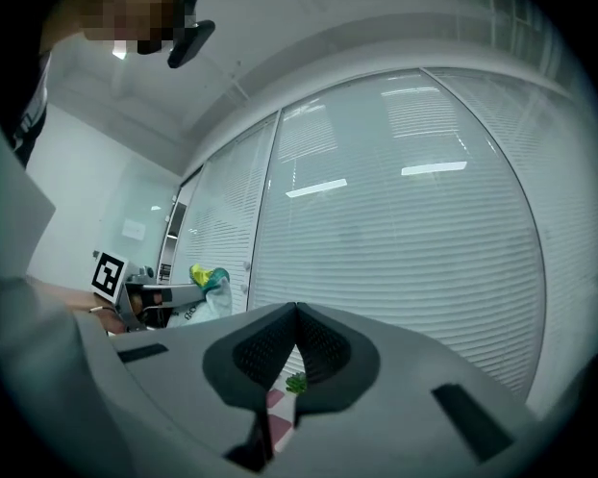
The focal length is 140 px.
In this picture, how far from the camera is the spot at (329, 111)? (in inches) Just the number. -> 26.2
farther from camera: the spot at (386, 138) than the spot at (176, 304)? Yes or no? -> yes
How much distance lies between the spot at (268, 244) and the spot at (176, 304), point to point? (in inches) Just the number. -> 18.1
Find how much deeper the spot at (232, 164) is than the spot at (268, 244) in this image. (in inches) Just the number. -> 16.9
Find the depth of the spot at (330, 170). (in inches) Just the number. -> 21.9
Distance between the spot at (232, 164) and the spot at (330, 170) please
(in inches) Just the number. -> 35.0
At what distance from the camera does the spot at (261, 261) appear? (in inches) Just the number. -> 23.9
